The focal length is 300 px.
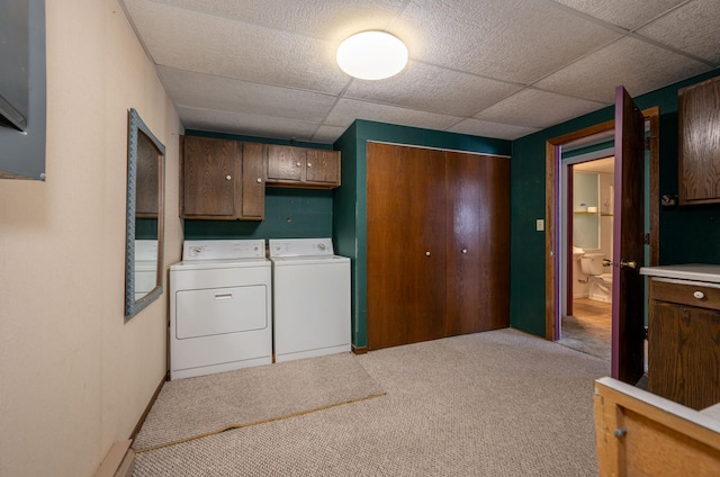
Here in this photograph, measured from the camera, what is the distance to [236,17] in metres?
1.49

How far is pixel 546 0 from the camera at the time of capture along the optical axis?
1384 mm

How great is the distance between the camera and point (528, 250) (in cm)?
328

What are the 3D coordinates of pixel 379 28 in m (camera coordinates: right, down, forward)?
(0.11, -1.13, 1.59)

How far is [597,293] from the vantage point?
4922mm

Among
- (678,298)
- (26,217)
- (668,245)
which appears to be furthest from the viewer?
(668,245)

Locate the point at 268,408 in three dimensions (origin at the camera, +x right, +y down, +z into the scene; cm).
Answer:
(-59, 110, 190)

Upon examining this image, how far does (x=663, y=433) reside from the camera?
53cm

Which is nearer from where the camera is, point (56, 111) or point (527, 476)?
point (56, 111)

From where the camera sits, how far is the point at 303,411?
187 centimetres

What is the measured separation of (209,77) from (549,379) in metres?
3.32

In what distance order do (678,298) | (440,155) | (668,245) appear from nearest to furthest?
(678,298)
(668,245)
(440,155)

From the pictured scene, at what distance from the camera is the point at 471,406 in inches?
75.0

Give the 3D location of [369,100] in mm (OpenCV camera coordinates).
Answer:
(79, -1136, 2436)

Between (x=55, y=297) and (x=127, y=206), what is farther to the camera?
(x=127, y=206)

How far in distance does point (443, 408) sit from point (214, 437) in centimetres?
136

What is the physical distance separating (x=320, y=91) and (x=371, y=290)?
1.78 m

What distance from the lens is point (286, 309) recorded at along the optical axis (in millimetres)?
2646

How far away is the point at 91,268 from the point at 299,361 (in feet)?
6.00

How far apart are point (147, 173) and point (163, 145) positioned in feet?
1.43

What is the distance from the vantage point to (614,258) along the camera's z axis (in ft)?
5.90

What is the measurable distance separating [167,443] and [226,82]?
7.49ft

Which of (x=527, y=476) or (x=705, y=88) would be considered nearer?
(x=527, y=476)
